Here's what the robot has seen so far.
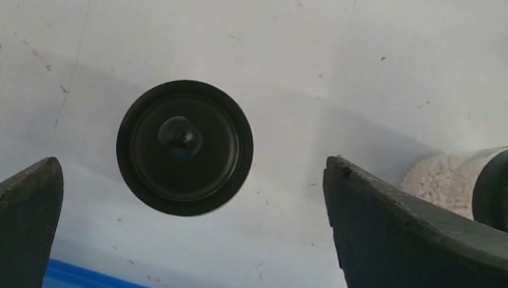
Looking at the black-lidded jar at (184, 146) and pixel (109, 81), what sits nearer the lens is the black-lidded jar at (184, 146).
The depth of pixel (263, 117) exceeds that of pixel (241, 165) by 110mm.
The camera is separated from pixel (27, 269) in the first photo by 112mm.
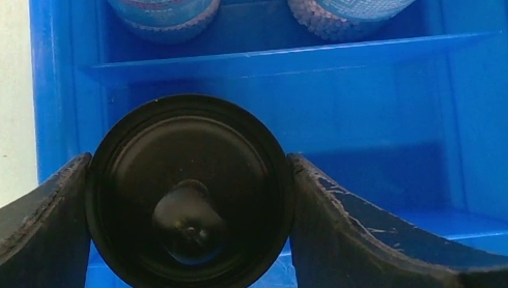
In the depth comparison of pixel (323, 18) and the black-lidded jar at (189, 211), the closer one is the black-lidded jar at (189, 211).
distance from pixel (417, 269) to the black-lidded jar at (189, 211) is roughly 58mm
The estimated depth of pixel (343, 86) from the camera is 248mm.
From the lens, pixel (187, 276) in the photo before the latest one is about 298mm away.
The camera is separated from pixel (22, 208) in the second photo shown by 93mm.
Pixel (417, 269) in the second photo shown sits 65mm from the camera.
